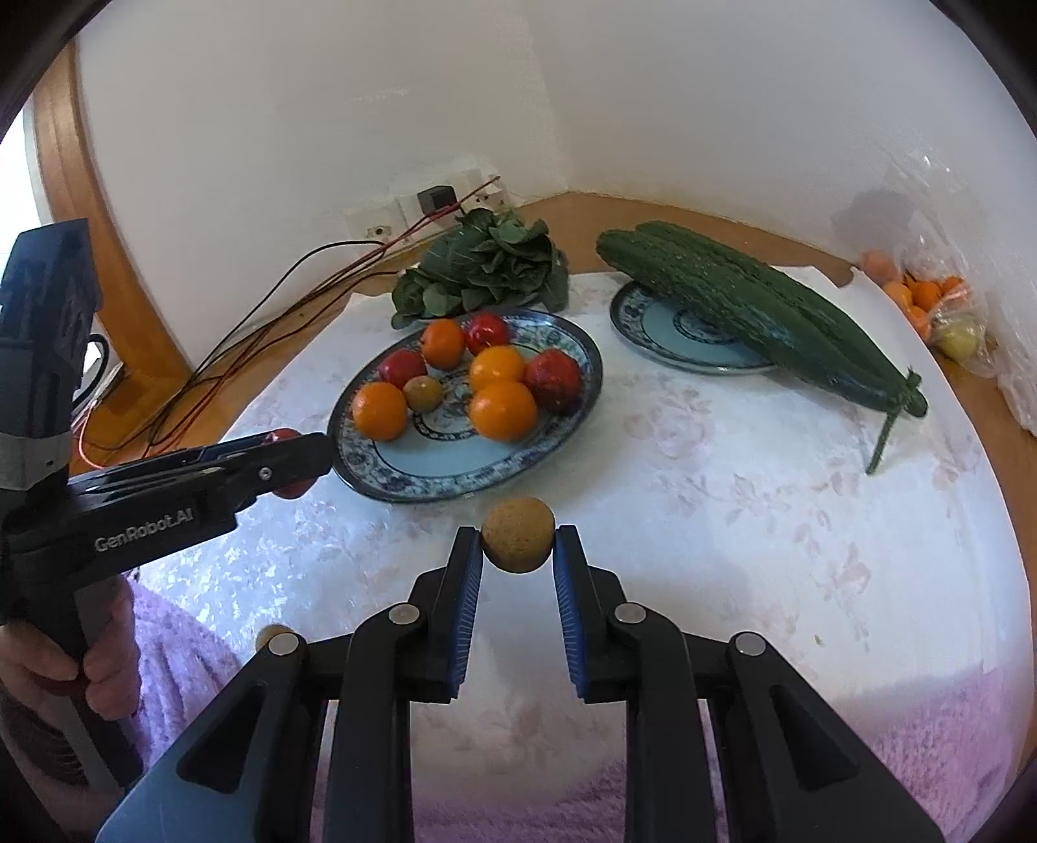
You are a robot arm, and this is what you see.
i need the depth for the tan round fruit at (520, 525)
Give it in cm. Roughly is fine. 12 centimetres
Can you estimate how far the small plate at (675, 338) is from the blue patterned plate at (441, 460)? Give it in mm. 172 millimetres
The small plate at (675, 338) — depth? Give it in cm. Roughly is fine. 25 centimetres
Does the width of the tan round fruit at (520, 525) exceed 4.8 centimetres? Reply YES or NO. NO
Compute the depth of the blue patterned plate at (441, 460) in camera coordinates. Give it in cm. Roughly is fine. 22 centimetres
